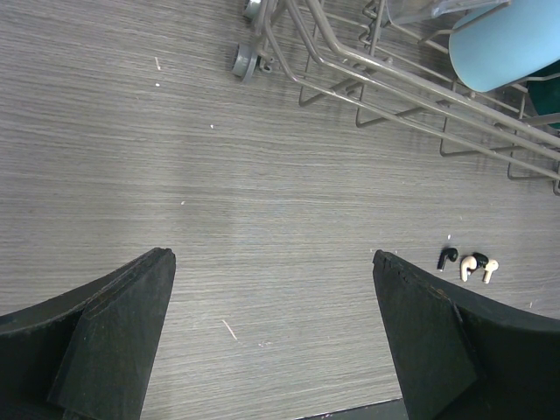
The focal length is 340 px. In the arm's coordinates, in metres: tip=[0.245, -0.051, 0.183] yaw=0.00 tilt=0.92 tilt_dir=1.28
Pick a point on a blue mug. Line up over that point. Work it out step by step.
Blue mug: pixel (512, 43)
Going straight down, the gripper lands at: (207, 230)
Offset right in the picture ≈ 0.248 m
Offset up in the picture ≈ 0.165 m
Picture right, in the arm's axes = (cos(yaw), sin(yaw)) = (cos(0.00), sin(0.00)) = (1.000, 0.000)
Picture up, in the arm's axes = (-sin(yaw), cos(yaw)) = (0.000, 1.000)
Move = offset right × picture right + offset up × picture up = 0.248 × (1.000, 0.000) + 0.165 × (0.000, 1.000) = (0.248, 0.165) m
New position = tip + move = (0.245, -0.051) + (0.248, 0.165) = (0.493, 0.114) m
Length of the move = √(0.248² + 0.165²) = 0.298 m
Lined up before moving (within 0.02 m)? 0.298 ≥ 0.02, so no
